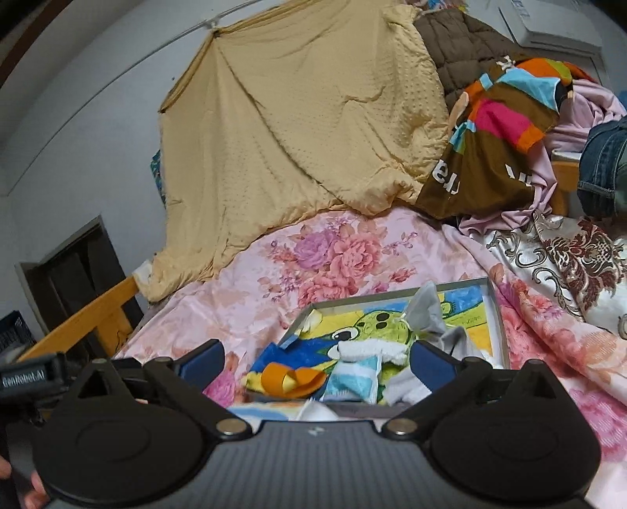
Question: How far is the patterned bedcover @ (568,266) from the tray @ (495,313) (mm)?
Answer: about 132 mm

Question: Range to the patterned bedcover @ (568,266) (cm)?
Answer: about 29.1 cm

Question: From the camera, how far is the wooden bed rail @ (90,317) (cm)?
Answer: about 55.8 cm

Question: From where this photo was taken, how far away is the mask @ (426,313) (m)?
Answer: about 0.350 m

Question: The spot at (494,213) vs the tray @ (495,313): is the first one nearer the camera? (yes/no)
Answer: no

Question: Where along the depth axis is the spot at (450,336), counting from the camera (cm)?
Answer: about 27.2 cm

